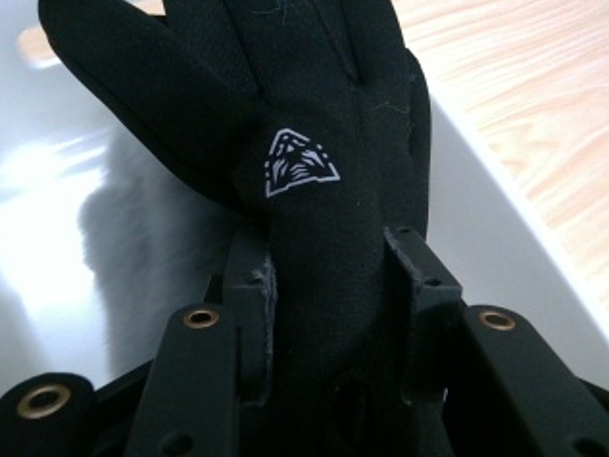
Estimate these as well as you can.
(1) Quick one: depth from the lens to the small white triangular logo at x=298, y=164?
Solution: 9.2 cm
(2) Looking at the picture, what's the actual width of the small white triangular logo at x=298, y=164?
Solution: 1.4 cm
